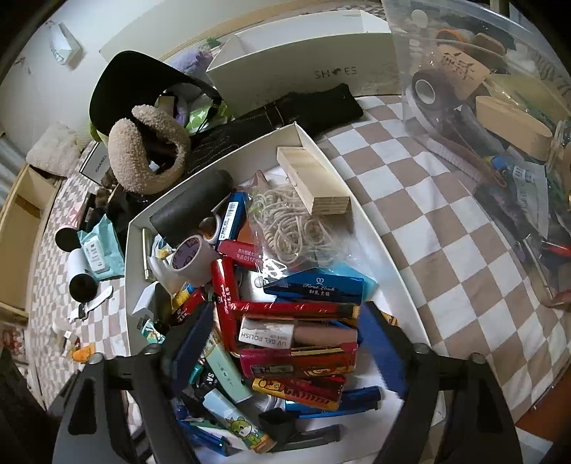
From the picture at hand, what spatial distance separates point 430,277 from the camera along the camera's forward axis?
0.17m

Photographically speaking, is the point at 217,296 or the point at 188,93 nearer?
the point at 217,296

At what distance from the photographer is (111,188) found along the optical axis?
0.36 meters

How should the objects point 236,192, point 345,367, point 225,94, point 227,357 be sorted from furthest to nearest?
1. point 225,94
2. point 236,192
3. point 227,357
4. point 345,367

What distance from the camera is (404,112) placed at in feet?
0.73

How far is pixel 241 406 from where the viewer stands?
0.545 feet

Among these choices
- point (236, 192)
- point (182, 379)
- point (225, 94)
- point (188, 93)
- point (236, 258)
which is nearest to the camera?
point (182, 379)

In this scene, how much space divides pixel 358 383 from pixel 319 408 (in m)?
0.04

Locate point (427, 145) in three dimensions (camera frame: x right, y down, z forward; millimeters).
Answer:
(177, -127, 218)

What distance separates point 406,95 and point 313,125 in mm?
133

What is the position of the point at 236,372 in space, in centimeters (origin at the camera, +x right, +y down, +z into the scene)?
(-4.3, 10.6, 15.9)

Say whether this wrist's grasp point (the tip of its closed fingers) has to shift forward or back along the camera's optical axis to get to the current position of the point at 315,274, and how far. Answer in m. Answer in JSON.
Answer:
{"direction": "forward", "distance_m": 0.043}

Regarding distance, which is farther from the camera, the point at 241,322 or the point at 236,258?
the point at 236,258

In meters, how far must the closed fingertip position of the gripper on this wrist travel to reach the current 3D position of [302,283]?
0.04

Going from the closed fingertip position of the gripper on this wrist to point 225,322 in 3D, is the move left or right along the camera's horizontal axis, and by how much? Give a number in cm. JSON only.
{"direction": "left", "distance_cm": 5.2}

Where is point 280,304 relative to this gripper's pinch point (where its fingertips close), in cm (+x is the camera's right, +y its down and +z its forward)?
(-0.6, 0.6, 2.6)

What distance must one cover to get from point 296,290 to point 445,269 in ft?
0.46

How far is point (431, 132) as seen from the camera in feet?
0.65

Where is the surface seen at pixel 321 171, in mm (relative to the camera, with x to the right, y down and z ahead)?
(32, -70, 200)

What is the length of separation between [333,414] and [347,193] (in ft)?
0.61

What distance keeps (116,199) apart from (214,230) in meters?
0.23

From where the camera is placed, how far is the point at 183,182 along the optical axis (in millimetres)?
248

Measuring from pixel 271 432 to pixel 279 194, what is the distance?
0.21m

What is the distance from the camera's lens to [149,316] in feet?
0.67

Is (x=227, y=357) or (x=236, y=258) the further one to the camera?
(x=236, y=258)

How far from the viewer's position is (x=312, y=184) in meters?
0.18

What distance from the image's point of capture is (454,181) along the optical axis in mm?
193
